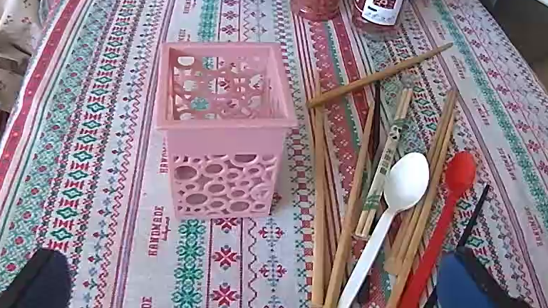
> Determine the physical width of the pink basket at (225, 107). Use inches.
2.8 inches
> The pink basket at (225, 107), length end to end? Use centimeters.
11.6 centimeters
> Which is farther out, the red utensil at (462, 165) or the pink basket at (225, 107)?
The red utensil
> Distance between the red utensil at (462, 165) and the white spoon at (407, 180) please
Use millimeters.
64 millimeters
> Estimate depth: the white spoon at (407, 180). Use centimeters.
32.9 centimeters
